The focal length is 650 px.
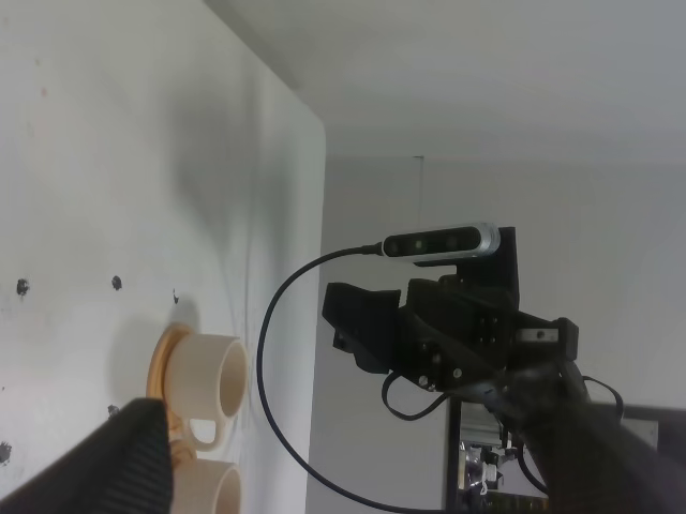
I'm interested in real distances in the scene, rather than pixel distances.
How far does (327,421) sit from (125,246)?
0.589m

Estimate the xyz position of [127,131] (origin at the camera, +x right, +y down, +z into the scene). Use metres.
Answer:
(-0.100, -0.057, 0.307)

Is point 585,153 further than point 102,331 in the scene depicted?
Yes

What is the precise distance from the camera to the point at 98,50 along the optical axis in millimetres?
280

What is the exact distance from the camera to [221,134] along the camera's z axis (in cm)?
41.8

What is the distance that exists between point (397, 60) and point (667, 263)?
49.4 centimetres

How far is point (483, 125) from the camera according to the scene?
74.5 cm

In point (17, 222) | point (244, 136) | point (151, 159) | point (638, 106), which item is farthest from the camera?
point (638, 106)

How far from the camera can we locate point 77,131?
0.269m

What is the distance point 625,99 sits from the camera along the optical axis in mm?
648

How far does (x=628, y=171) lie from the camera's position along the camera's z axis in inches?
33.54

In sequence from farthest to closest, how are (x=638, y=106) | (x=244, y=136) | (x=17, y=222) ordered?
(x=638, y=106)
(x=244, y=136)
(x=17, y=222)

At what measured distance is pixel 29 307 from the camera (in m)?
0.248

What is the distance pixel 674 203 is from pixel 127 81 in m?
0.754

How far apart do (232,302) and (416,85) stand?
30.2 centimetres

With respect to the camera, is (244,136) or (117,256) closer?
(117,256)

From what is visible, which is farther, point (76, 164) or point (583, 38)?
point (583, 38)

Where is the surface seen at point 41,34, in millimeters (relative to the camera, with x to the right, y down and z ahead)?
(-111, -81, 244)

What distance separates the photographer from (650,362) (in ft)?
2.765

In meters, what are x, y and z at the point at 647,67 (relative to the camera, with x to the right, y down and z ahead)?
(0.266, -0.161, 0.572)

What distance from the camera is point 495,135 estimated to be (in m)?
0.781

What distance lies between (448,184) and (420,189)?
0.038m

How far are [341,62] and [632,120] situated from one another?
1.124 feet
